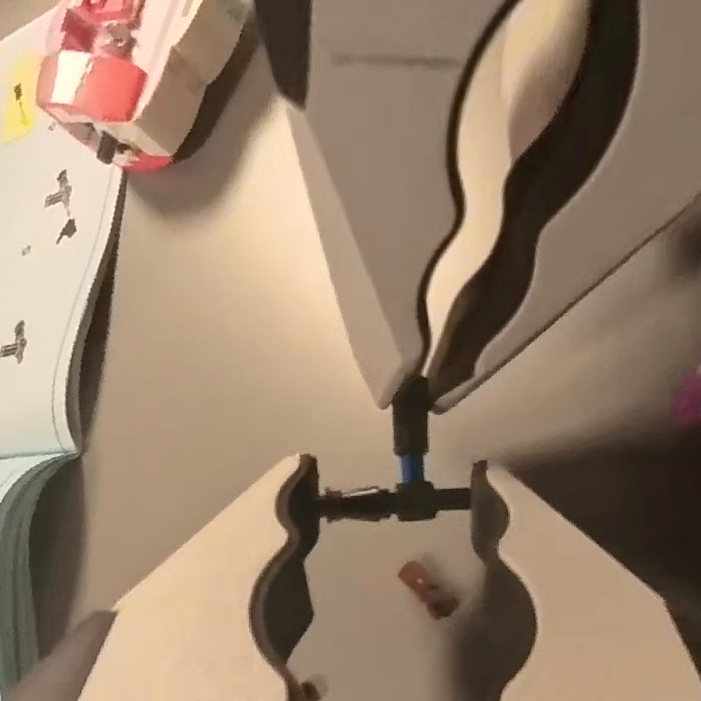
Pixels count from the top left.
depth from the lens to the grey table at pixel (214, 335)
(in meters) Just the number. 0.221
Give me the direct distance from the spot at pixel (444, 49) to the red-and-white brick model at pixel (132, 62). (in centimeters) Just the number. 17.8
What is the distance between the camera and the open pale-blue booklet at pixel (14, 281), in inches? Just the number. 11.6
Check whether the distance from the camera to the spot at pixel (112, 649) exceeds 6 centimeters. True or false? True
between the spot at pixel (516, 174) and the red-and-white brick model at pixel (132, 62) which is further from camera red-and-white brick model at pixel (132, 62)
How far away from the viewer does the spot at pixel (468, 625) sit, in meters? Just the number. 0.140
